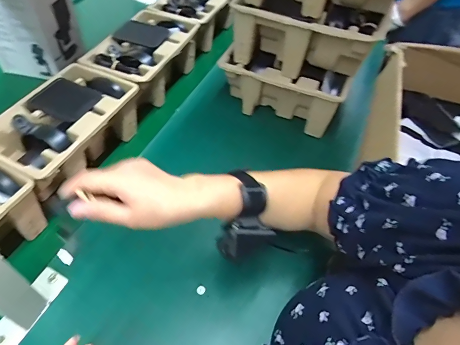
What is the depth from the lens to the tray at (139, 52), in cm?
69.3
